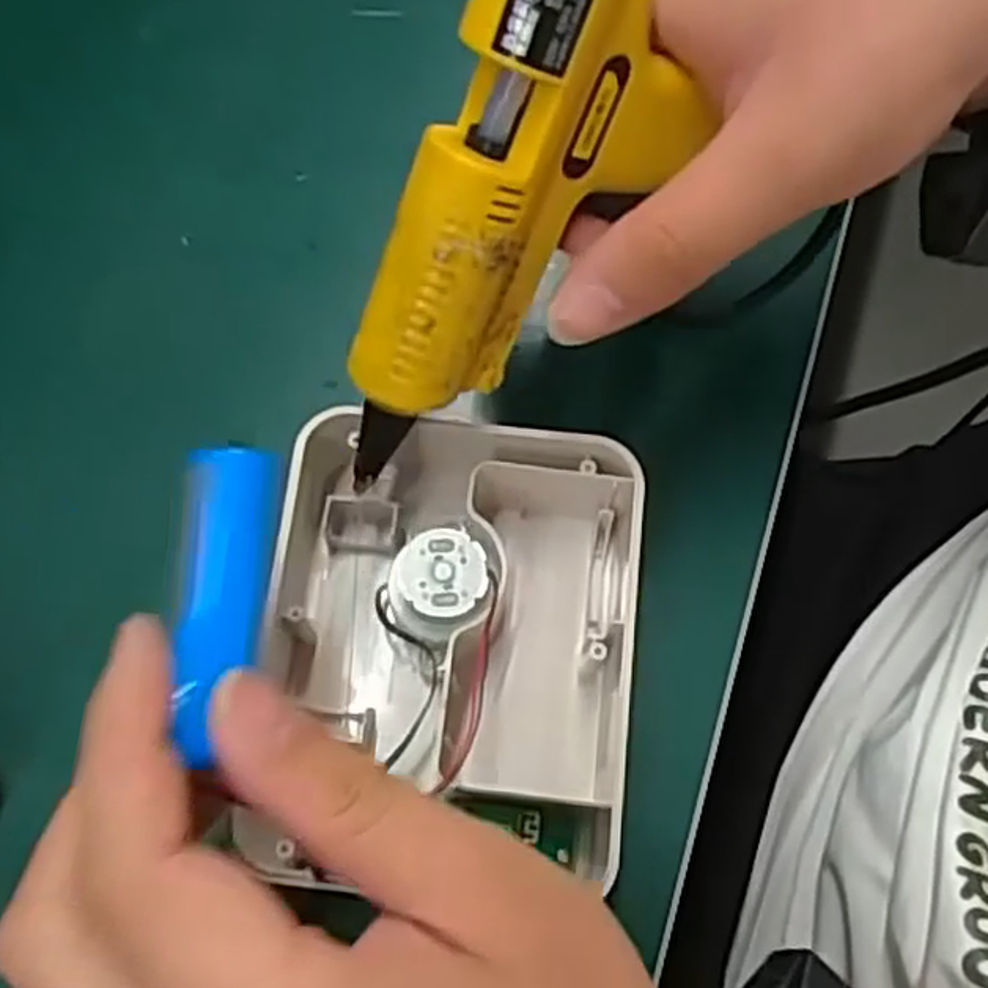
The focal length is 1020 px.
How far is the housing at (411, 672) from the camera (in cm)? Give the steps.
Endpoints: (604, 437), (604, 894)
Physical size ≈ 12.8 cm
Size in pixels = 894 − 437 = 457 px
Distance = focal length × physical size / size in pixels = 1020 × 12.8 / 457 = 28.6 cm
